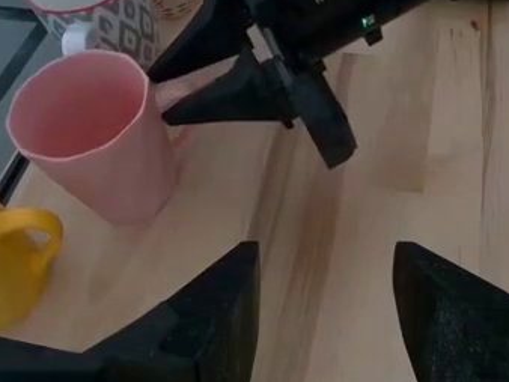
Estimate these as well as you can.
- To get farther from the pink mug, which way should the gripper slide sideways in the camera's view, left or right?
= right
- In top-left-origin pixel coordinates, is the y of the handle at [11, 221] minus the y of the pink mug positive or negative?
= positive
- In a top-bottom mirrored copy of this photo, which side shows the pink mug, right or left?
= left
